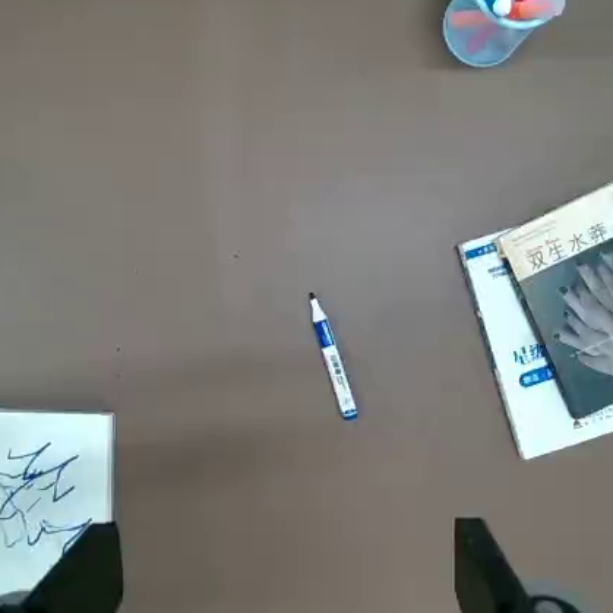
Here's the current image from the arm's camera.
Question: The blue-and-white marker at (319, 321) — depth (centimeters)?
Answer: roughly 58.1 cm

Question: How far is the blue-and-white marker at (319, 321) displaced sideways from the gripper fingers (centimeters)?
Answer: right: 0.3 cm

